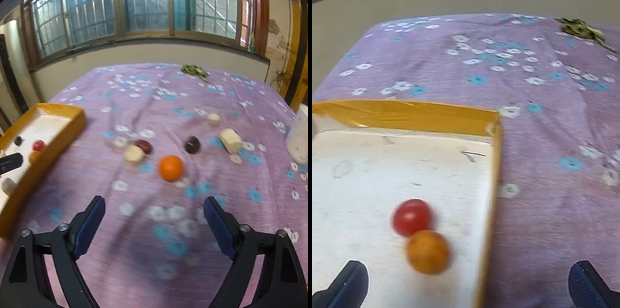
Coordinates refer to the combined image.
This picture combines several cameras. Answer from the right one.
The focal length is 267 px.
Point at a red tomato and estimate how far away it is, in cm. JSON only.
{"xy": [412, 217], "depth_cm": 19.3}
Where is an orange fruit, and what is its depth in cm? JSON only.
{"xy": [428, 252], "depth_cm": 17.4}
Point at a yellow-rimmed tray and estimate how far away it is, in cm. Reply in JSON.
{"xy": [402, 112], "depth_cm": 26.3}
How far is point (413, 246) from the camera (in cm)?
17.7
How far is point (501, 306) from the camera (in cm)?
17.3
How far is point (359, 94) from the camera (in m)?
0.35
